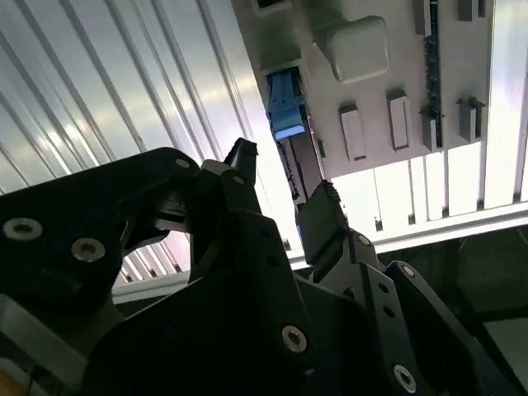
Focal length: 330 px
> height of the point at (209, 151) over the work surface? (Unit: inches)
0.0 in
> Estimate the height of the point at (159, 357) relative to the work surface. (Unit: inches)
12.0 in
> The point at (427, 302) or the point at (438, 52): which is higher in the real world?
the point at (427, 302)
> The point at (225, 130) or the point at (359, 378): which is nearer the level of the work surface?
the point at (225, 130)
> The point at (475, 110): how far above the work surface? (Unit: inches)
1.2 in
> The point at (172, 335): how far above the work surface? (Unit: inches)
11.8 in
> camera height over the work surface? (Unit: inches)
13.3 in
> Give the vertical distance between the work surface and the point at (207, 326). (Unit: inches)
11.6 in
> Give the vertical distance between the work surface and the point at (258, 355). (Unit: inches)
11.8 in
